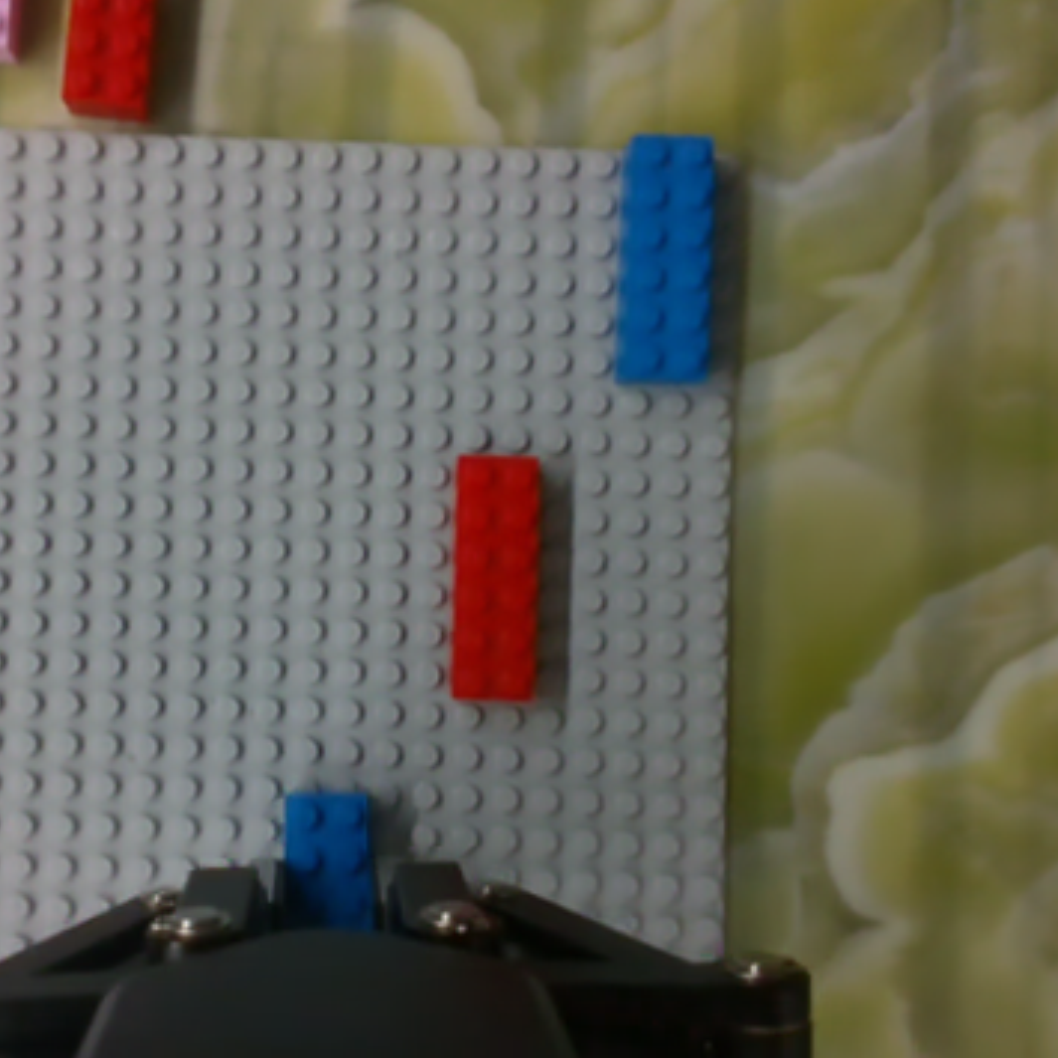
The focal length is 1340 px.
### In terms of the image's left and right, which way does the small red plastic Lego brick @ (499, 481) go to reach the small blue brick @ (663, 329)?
right

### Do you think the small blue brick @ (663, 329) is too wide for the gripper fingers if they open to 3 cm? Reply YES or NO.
NO

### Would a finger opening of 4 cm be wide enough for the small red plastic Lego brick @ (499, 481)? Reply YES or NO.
YES

